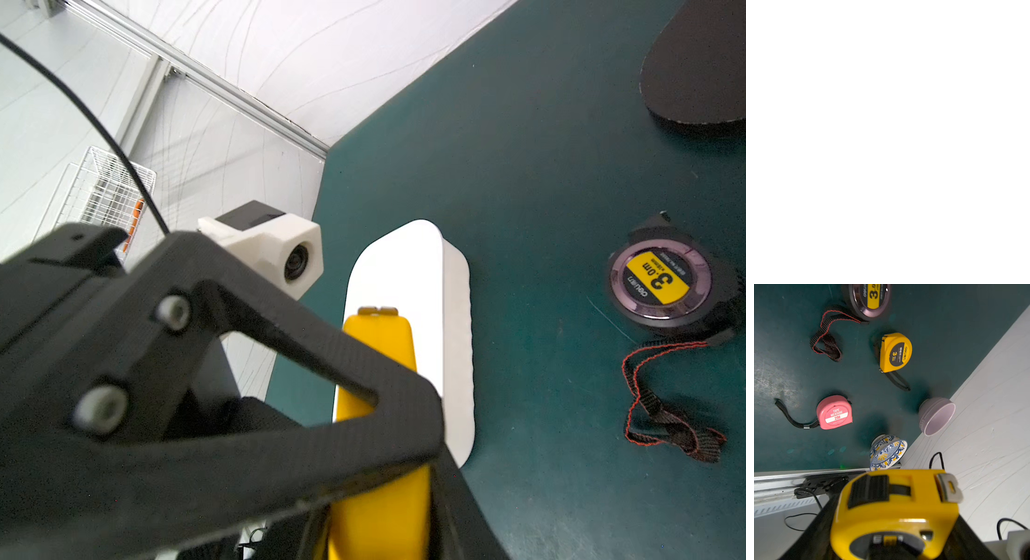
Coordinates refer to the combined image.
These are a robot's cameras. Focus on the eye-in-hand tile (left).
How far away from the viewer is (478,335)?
12.83 inches

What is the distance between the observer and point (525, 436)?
0.872ft

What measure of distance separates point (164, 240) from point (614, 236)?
31.0 centimetres

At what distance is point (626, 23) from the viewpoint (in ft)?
0.998

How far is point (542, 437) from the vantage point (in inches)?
10.10

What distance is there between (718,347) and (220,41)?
798 millimetres

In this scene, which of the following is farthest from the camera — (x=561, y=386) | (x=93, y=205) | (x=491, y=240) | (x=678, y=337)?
(x=93, y=205)

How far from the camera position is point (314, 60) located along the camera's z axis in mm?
597

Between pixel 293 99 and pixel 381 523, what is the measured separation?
0.771 metres

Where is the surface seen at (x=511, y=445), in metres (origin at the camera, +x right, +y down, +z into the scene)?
(0.118, 0.131, 0.272)

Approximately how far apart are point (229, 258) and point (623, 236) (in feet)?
0.979

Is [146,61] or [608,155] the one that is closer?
[608,155]

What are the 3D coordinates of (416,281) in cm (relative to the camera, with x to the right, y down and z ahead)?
(5.4, 0.0, 38.6)

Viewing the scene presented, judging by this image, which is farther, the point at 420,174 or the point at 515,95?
the point at 420,174

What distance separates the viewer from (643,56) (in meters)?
0.283

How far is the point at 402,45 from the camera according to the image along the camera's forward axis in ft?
1.769

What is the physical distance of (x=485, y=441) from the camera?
29.1 cm
